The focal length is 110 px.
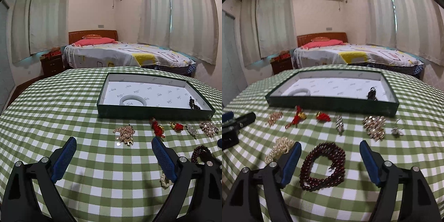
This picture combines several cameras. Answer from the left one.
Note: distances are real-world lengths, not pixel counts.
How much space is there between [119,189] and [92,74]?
0.449m

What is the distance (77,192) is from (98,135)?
11.1 centimetres

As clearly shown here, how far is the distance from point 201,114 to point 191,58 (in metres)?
1.665

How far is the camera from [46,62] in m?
1.592

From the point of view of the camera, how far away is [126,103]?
10.67 inches

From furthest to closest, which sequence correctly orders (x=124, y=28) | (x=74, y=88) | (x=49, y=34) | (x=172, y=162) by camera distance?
(x=124, y=28) > (x=49, y=34) > (x=74, y=88) > (x=172, y=162)

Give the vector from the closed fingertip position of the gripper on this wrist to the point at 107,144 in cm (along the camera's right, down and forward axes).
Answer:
(-1.0, 2.5, 4.7)

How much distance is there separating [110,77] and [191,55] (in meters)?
1.641

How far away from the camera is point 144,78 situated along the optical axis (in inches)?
14.45

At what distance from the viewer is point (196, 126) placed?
7.67 inches

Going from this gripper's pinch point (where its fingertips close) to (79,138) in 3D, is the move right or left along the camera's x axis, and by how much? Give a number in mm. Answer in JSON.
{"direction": "left", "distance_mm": 63}

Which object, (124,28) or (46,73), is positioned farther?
(124,28)

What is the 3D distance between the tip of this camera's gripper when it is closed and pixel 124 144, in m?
0.056

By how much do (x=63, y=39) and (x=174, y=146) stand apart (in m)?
2.528

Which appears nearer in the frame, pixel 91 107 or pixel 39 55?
pixel 91 107

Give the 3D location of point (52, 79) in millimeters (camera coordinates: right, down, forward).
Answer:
(-293, -154, 449)

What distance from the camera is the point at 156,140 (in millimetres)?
100

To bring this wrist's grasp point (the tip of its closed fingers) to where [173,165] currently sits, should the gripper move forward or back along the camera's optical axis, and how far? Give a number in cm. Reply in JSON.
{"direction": "back", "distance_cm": 6.8}

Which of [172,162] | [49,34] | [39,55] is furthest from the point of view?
[39,55]

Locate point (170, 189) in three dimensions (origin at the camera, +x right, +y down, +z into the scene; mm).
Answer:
(85, 116, 104)

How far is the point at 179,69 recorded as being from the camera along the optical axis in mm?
949

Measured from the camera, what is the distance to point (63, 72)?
603mm

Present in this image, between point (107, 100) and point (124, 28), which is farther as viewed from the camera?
point (124, 28)

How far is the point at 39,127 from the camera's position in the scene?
20.4 centimetres

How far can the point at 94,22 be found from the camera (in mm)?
1933

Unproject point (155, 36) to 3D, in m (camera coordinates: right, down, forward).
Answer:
(0.827, -1.413, 1.502)

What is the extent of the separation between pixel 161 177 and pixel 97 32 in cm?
288.6
